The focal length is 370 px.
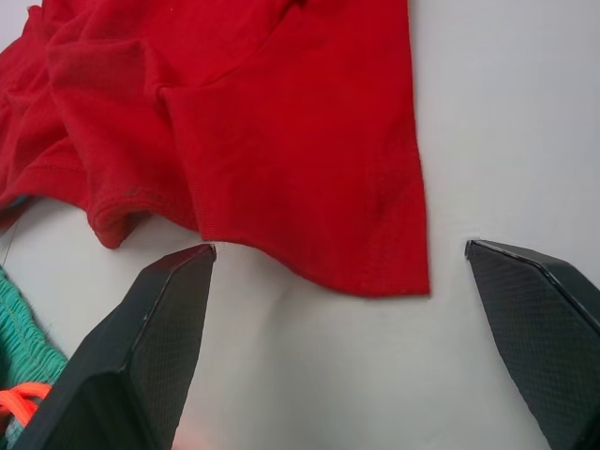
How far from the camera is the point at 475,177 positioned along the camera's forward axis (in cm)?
11.3

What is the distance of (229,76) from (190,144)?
4.4 centimetres

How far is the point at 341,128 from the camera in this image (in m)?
0.12

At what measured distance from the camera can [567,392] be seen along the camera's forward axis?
0.07 m

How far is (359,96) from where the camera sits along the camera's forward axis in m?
0.12

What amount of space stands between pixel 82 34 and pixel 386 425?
0.698 ft

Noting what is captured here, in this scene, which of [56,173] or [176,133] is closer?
[176,133]

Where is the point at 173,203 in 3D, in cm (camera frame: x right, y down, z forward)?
(-4.0, -0.7, 11.9)

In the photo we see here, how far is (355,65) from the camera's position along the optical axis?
13.0 cm

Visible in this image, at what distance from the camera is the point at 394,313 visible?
104 mm

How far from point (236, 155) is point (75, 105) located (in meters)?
0.08

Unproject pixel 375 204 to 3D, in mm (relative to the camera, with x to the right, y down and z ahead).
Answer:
(21, -6, 103)

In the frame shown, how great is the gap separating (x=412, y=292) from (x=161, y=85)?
11.9 centimetres

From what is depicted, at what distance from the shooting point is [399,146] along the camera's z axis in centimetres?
11.1

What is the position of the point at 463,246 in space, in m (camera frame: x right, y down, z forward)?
(0.047, 0.006, 0.106)

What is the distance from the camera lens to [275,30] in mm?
149

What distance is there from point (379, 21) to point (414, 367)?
0.12 meters

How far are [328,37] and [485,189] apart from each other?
3.19 inches

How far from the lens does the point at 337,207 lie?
0.10 m

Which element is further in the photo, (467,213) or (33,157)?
(33,157)
